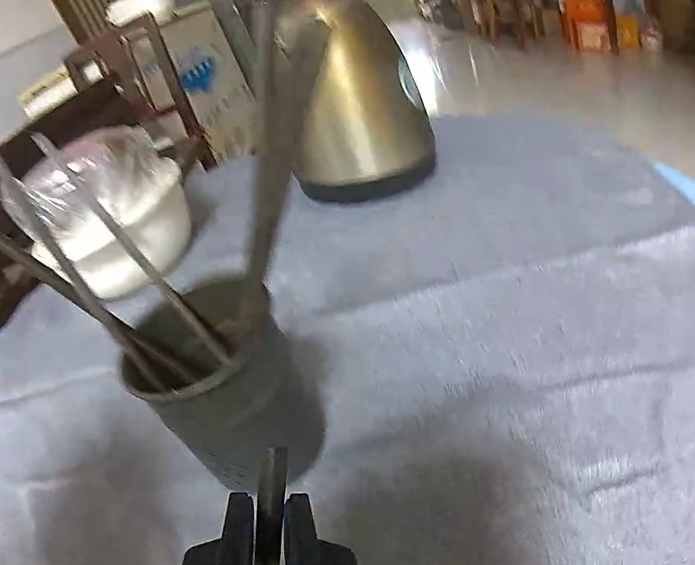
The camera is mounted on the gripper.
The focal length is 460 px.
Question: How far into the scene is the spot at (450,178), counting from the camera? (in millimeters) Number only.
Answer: 459

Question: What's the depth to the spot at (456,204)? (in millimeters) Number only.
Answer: 417

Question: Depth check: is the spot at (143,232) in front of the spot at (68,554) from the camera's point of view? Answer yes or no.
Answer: no

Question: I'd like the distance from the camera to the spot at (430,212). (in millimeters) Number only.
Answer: 415

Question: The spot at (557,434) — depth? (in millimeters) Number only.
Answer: 224

